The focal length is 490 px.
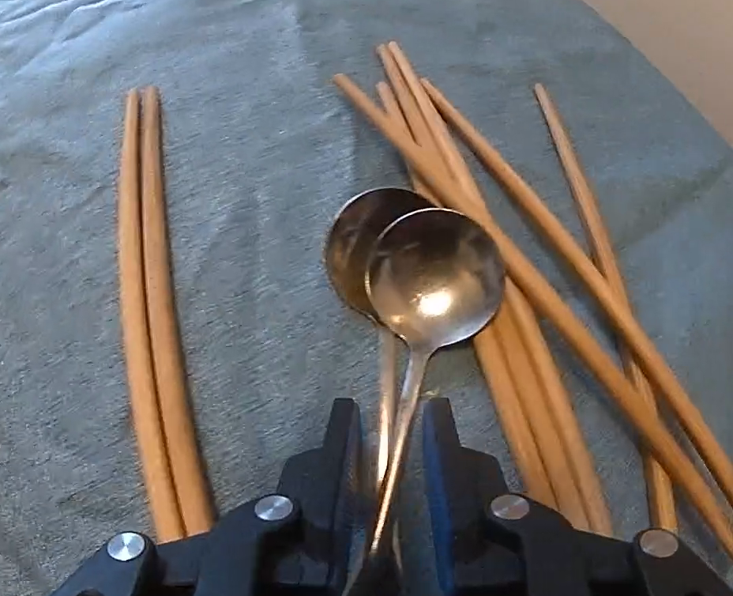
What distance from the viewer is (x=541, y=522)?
73 millimetres

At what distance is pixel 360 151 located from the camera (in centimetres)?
17.7

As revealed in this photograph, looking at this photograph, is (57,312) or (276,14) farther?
(276,14)

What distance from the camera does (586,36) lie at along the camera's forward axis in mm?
264

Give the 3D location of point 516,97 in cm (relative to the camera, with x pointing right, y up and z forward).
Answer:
(7.2, 9.7, 21.3)

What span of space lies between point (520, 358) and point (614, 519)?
6.1 cm

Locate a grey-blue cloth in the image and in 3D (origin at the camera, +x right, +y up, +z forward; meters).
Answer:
(1, 90), at (-0.175, 0.096, 0.166)

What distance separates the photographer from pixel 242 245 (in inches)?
5.94

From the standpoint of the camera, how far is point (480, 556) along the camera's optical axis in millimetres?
70

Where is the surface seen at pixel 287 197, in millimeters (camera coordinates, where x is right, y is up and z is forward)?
(-27, 34, 162)

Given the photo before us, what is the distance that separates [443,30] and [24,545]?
286 mm

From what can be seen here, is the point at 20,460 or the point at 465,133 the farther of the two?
the point at 465,133

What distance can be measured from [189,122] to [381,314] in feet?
0.35

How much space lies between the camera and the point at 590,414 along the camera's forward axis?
14.0cm

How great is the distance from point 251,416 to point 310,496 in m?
0.05

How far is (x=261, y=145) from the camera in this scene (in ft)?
0.56

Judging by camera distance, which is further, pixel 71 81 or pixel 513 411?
pixel 71 81

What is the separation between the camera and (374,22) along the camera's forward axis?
8.80 inches
